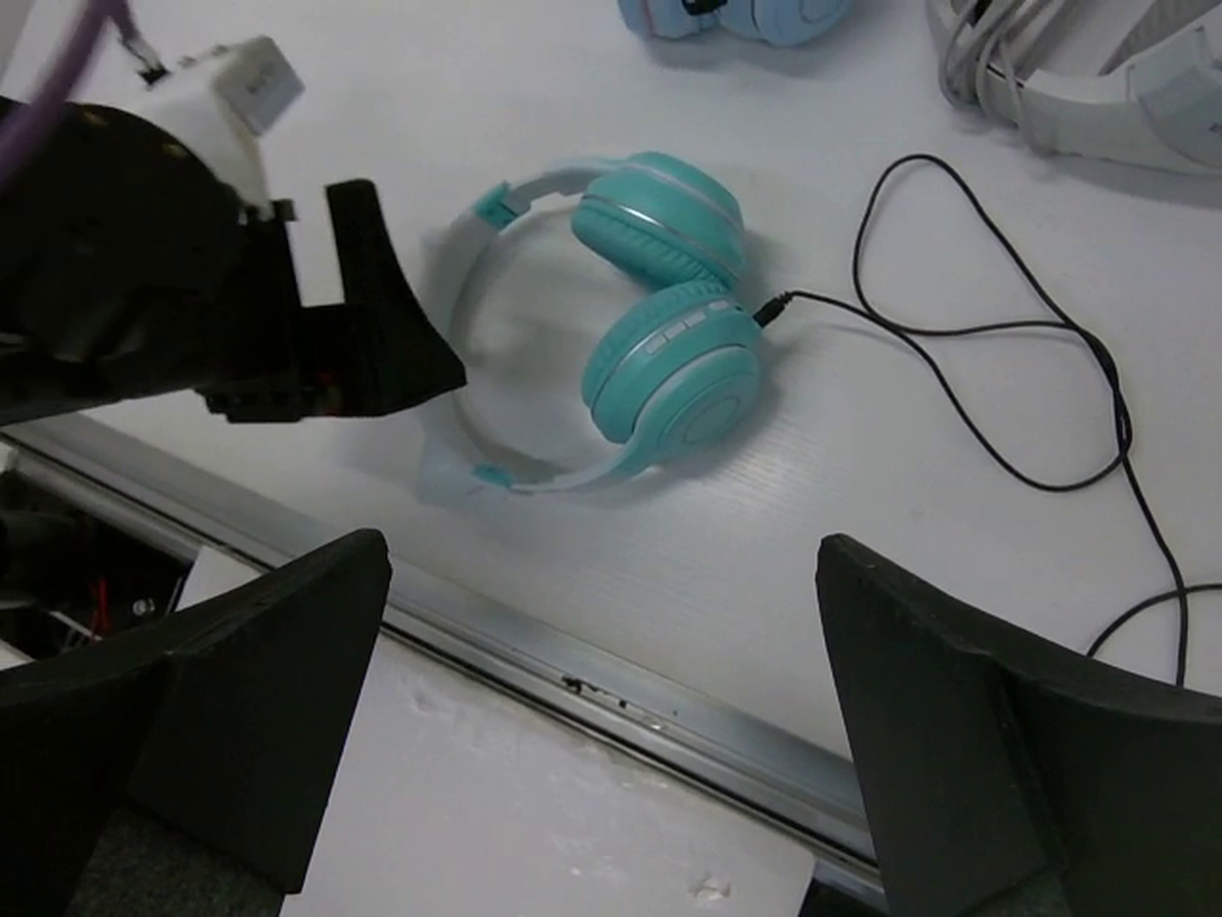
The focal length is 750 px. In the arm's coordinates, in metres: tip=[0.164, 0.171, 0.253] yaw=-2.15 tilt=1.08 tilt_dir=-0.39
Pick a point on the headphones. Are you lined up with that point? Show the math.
Headphones: pixel (659, 316)
Going straight down, the gripper lands at: (781, 572)
Gap right in the picture ≈ -0.038 m
Gap up in the picture ≈ 0.109 m
Picture right, in the arm's axes = (cos(yaw), sin(yaw)) = (cos(-2.15), sin(-2.15)) = (-0.547, -0.837)
Picture up, in the arm's axes = (-sin(yaw), cos(yaw)) = (0.837, -0.547)
Move = gap right × picture right + gap up × picture up = -0.038 × (-0.547, -0.837) + 0.109 × (0.837, -0.547) = (0.112, -0.028) m
Target = tip + move = (0.164, 0.171) + (0.112, -0.028) = (0.276, 0.143) m
Distance to move = √(0.112² + (-0.028)²) = 0.115 m
Lined up (within 0.02 m)? 0.115 ≥ 0.02, so no
